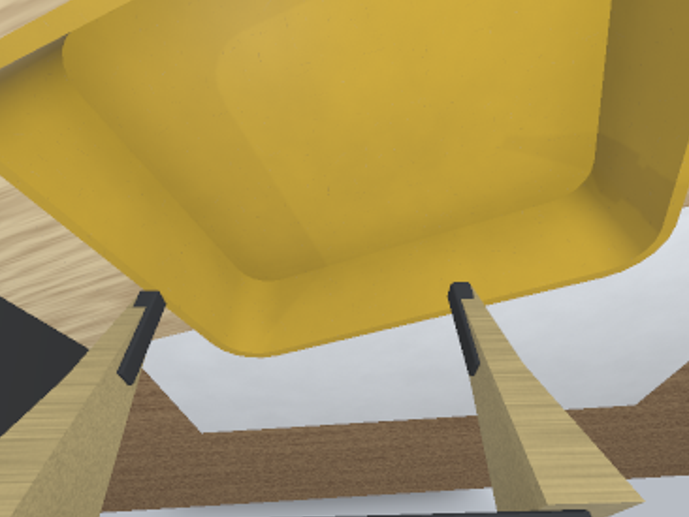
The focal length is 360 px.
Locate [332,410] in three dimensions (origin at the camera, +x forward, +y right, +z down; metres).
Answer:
(0.591, -0.020, 0.236)

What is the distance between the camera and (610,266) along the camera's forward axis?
23.8cm

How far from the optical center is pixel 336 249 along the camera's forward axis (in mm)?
318

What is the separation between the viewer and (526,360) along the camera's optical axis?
49.4cm

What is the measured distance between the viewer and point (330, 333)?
28.7 centimetres

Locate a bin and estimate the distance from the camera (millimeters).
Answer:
(384, 91), 217 millimeters

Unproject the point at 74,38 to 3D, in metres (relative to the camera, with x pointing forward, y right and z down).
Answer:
(0.189, -0.147, -0.120)

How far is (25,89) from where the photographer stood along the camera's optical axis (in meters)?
0.175

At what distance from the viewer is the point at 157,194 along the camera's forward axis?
0.835 ft

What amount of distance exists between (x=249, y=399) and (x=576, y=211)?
48.1 centimetres

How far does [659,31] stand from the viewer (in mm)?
161

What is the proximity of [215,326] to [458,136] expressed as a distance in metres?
0.224

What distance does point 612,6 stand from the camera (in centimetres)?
18.6
